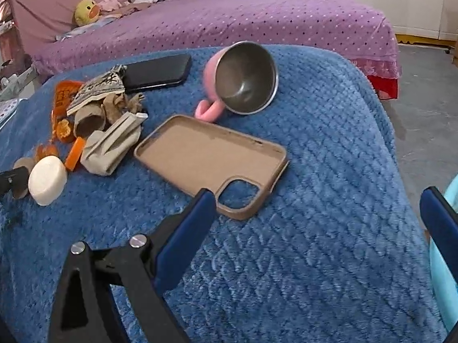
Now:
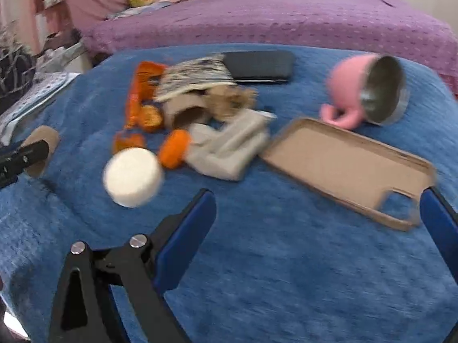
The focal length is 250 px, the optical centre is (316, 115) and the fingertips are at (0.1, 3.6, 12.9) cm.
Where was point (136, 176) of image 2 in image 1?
[46, 179]
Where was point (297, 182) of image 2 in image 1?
[157, 174]
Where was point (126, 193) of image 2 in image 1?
[39, 193]
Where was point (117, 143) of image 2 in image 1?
[38, 154]
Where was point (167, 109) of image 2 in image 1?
[75, 121]
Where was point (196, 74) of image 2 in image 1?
[97, 86]
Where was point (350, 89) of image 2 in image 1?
[210, 82]
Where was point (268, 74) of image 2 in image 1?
[163, 78]
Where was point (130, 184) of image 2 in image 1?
[42, 185]
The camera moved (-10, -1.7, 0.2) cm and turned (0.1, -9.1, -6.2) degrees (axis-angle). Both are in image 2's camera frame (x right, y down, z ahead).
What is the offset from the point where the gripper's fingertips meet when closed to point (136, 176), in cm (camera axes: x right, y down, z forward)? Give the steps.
Match in image 1: (46, 179)
Lens distortion: too large to triangulate
Depth ≈ 17.2 cm
Right of the camera ≈ -15.8 cm
Down from the camera ≈ 5.3 cm
From the fingertips = (right, down, depth) − fingertips = (-15.8, 5.3, 17.2) − (0.1, 3.6, 12.9) = (-15.9, 1.7, 4.3) cm
Would closing now pinch that exact spot? no
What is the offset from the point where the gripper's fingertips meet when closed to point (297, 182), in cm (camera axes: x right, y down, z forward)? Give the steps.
Match in image 1: (157, 174)
Lens distortion: too large to triangulate
Depth ≈ 20.5 cm
Right of the camera = (x − centre x) × depth ÷ focal length = (297 − 316) × 20.5 ÷ 250 = -1.6 cm
Down from the camera = (y − centre y) × depth ÷ focal length = (182 − 115) × 20.5 ÷ 250 = 5.5 cm
From the fingertips = (right, down, depth) − fingertips = (-1.6, 5.5, 20.5) − (0.1, 3.6, 12.9) = (-1.7, 1.9, 7.6) cm
Would closing now pinch that exact spot? no
